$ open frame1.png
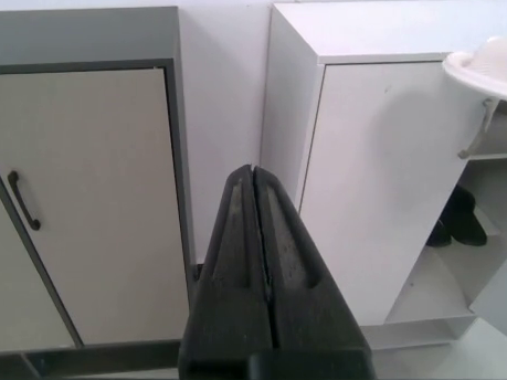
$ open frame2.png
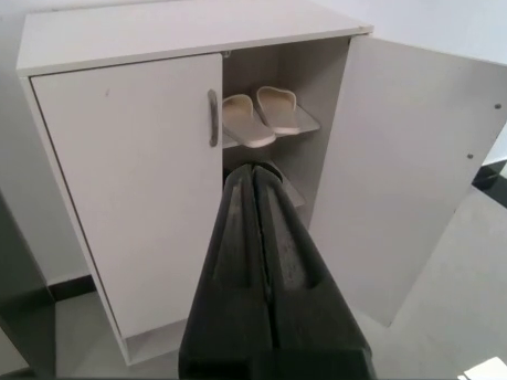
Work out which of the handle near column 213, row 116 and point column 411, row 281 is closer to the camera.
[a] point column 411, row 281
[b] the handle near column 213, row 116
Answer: b
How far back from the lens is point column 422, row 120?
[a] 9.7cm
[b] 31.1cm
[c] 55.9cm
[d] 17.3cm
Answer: c
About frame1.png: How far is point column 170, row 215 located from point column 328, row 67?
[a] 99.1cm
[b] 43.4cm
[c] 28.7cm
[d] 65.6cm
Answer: c
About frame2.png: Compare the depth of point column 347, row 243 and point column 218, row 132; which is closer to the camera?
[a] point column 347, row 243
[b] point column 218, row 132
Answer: b
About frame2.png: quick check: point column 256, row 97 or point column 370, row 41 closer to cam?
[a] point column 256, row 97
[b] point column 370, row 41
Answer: b
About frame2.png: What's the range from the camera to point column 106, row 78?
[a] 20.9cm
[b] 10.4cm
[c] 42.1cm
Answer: c
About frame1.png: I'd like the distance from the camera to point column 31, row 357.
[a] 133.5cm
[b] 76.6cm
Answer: b
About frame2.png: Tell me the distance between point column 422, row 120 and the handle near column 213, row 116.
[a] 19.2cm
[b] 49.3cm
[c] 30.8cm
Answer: c
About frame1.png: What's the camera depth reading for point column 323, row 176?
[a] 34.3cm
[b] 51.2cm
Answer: b
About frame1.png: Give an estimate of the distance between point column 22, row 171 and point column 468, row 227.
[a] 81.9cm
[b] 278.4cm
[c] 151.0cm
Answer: a
